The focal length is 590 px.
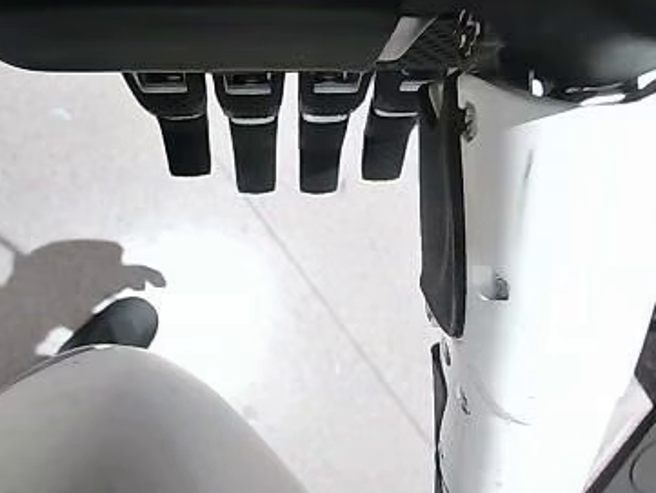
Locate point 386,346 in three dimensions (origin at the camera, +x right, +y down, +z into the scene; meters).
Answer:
(0.068, 0.119, 0.714)

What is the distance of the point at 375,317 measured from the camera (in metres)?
0.71

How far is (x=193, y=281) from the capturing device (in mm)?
623

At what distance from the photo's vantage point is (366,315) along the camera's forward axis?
0.71 metres

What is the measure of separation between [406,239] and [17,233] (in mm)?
432

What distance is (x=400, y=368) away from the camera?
72.1cm

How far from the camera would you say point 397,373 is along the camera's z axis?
719mm

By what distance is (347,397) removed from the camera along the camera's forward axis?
2.283 feet

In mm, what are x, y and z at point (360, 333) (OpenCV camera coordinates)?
(37, 102, 702)

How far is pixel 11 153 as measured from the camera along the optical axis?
1.839ft

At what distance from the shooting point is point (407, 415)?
2.374ft

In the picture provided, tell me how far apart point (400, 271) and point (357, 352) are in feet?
0.36

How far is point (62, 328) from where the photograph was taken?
0.59 metres

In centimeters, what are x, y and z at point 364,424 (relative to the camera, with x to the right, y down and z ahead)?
(4.1, 20.9, 70.4)
